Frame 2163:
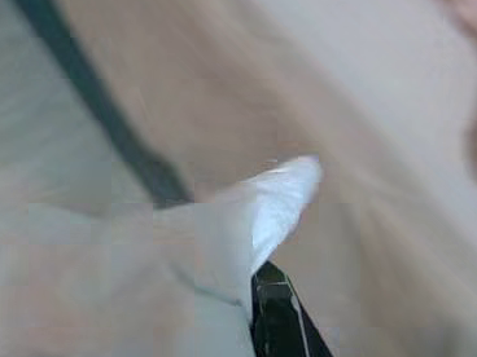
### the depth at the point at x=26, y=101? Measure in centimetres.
82.7

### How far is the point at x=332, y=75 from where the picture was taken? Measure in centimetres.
34.5

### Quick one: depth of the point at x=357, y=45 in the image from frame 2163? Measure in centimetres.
34.9

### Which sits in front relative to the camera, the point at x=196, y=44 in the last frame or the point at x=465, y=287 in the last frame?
point at x=465, y=287 in the last frame

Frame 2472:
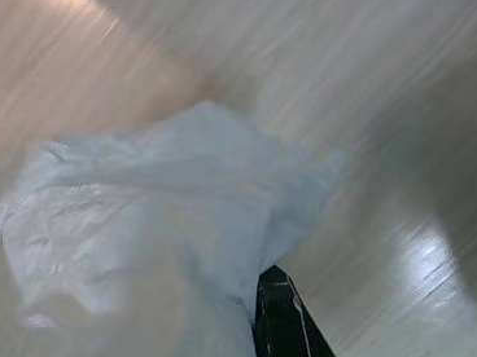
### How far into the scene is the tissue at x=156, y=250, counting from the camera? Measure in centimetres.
7.5

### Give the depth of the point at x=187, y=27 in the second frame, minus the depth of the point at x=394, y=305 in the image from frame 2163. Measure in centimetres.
35.2

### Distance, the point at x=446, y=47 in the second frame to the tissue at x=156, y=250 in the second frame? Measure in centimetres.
65.6

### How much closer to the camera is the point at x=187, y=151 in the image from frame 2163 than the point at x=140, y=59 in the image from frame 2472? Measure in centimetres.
24.5

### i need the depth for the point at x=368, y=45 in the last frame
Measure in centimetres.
67.6

